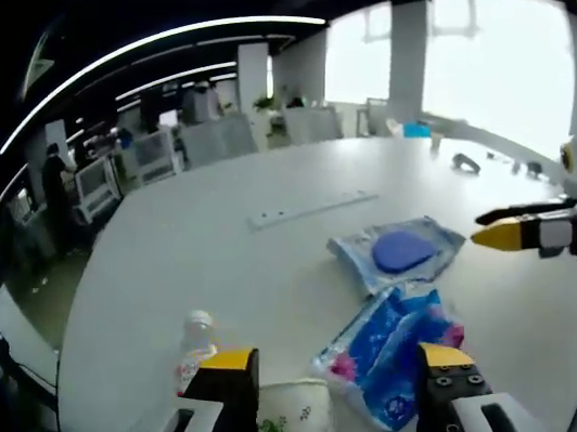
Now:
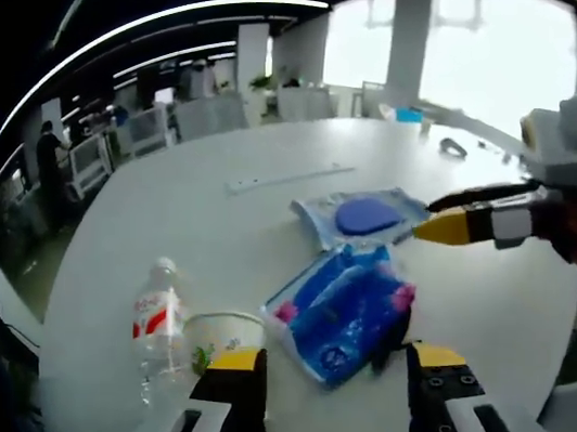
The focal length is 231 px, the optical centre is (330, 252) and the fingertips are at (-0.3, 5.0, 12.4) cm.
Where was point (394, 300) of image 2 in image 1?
[445, 342]
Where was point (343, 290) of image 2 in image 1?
[402, 341]
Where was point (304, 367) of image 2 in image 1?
[371, 419]
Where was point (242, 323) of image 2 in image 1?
[309, 389]
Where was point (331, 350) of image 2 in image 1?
[393, 399]
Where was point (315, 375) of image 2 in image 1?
[382, 425]
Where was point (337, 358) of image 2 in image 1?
[400, 406]
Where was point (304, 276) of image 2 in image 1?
[355, 324]
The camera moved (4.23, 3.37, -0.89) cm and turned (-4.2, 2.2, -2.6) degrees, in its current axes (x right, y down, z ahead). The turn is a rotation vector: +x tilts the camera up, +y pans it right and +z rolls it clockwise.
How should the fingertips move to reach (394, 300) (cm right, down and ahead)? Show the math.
Same point in image 1: (445, 342)
Lens distortion: too large to triangulate
Estimated depth: about 22.5 cm
Right of the camera: about 6.5 cm
Down from the camera: about 4.9 cm
From the fingertips = (right, down, depth) - fingertips = (6.5, 4.9, 22.5) - (-0.3, 5.0, 12.4) = (6.8, -0.1, 10.1) cm
Between the fingers? no
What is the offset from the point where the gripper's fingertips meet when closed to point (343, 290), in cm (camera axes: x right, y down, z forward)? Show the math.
Same point in image 1: (402, 341)
Lens distortion: too large to triangulate
Estimated depth: about 20.6 cm
Right of the camera = (x - centre x) * depth / focal length = (343 - 330) * 20.6 / 231 = 1.2 cm
Down from the camera = (y - centre y) * depth / focal length = (290 - 252) * 20.6 / 231 = 3.4 cm
From the fingertips = (right, down, depth) - fingertips = (1.2, 3.4, 20.6) - (-0.3, 5.0, 12.4) = (1.5, -1.6, 8.2) cm
Between the fingers? no
